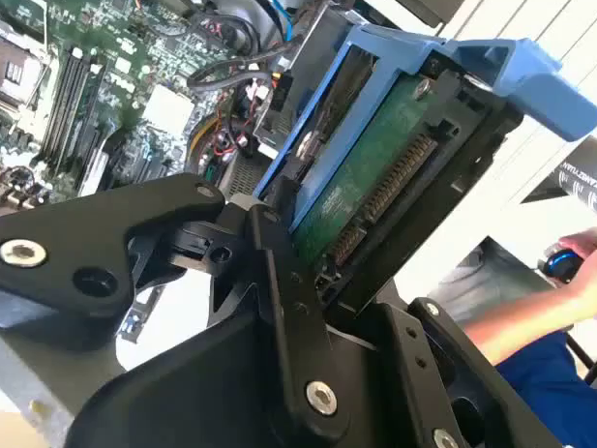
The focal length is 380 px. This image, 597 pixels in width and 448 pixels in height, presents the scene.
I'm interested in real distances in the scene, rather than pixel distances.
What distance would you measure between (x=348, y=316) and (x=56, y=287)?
0.075 m

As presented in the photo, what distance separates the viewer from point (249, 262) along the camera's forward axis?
0.103m

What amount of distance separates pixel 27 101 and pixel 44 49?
64 millimetres

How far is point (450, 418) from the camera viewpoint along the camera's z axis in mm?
77

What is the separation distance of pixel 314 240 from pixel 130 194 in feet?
0.171

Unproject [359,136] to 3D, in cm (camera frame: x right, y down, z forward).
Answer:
(1.8, -2.6, 11.6)

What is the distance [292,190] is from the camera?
0.469 feet

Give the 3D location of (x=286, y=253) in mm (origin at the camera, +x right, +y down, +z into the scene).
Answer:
(-3, 8, 99)

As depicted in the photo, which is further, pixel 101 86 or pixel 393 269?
pixel 101 86

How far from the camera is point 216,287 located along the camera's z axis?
0.358ft

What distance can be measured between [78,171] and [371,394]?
468mm

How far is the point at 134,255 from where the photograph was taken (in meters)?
0.094

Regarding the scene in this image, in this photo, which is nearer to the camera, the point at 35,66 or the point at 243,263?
the point at 243,263

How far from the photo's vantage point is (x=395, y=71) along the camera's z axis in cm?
10.7

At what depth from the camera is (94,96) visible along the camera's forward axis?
412 millimetres

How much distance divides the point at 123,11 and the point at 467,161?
0.410m

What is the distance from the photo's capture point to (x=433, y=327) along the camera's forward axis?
11.3 centimetres

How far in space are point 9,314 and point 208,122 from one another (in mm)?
338

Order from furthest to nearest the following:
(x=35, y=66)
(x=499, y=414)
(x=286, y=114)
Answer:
(x=35, y=66)
(x=286, y=114)
(x=499, y=414)

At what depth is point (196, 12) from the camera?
374 millimetres

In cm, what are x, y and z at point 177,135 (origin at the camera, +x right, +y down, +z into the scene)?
(-13.9, -10.1, 43.8)

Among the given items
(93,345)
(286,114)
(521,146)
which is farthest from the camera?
(521,146)
